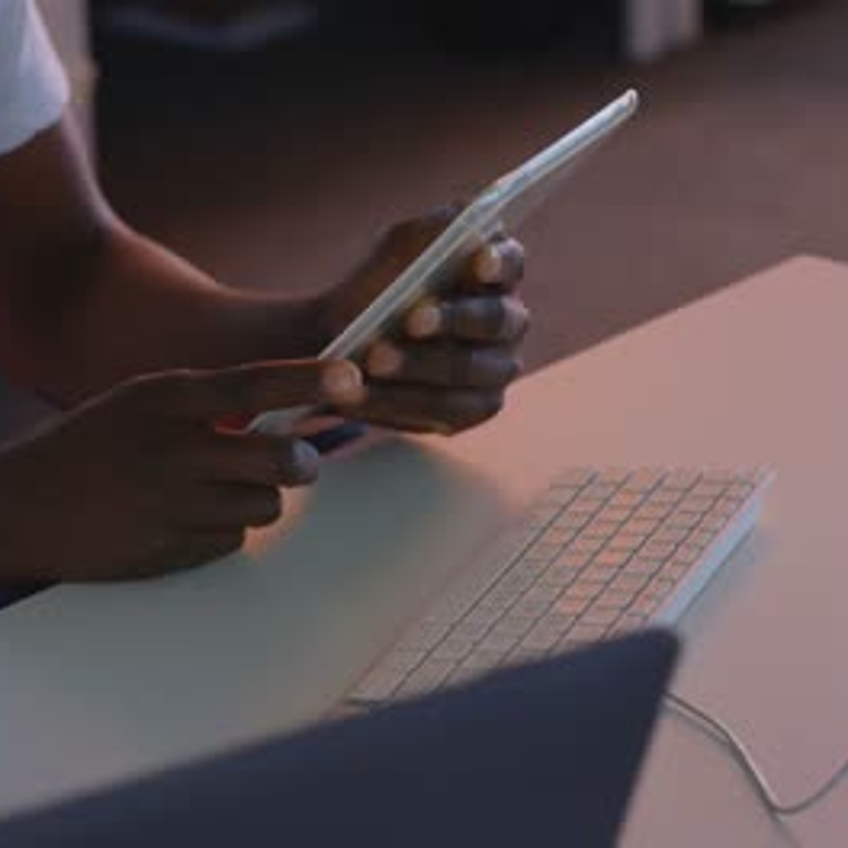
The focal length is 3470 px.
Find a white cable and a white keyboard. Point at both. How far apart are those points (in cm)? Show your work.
White cable: pixel (753, 762), depth ≈ 163.9 cm
White keyboard: pixel (576, 573), depth ≈ 178.0 cm
Difference across the image ≈ 11.0 cm
Depth difference = 178.0 - 163.9 = 14.1 cm
Total distance = √(difference across the image² + depth difference²) = √(11.0² + 14.1²) = 17.9 cm
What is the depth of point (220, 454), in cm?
179.5
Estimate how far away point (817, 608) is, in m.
1.773
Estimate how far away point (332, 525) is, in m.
1.874
